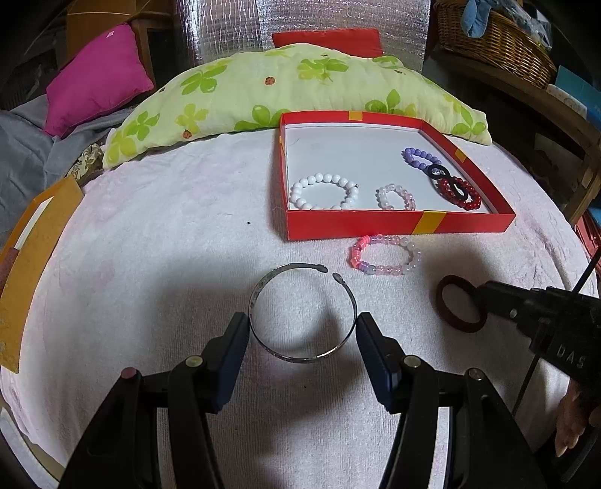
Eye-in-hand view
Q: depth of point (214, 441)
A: 10 centimeters.
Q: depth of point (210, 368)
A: 7 centimeters.
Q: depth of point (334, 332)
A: 15 centimeters.
